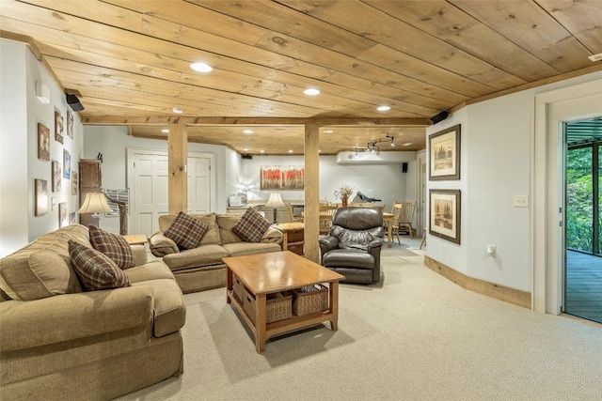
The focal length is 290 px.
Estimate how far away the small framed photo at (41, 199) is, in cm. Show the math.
Edge pixels: (41, 179), (41, 215)
Real size ≈ 30.6 cm
Apparent size = 215 - 179 = 36 px
Depth = focal length · real size / apparent size = 290 · 30.6 / 36 = 246.5 cm
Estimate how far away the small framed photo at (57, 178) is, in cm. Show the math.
Edge pixels: (56, 160), (56, 192)
Real size ≈ 31.0 cm
Apparent size = 192 - 160 = 32 px
Depth = focal length · real size / apparent size = 290 · 31.0 / 32 = 280.9 cm
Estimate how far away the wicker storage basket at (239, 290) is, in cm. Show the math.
Edge pixels: (233, 274), (240, 301)
Real size ≈ 27.6 cm
Apparent size = √((240 - 233)² + (301 - 274)²) = 28 px
Depth = focal length · real size / apparent size = 290 · 27.6 / 28 = 285.9 cm
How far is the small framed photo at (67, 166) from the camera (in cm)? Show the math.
Edge pixels: (67, 150), (67, 179)
Real size ≈ 33.3 cm
Apparent size = 179 - 150 = 29 px
Depth = focal length · real size / apparent size = 290 · 33.3 / 29 = 333.0 cm
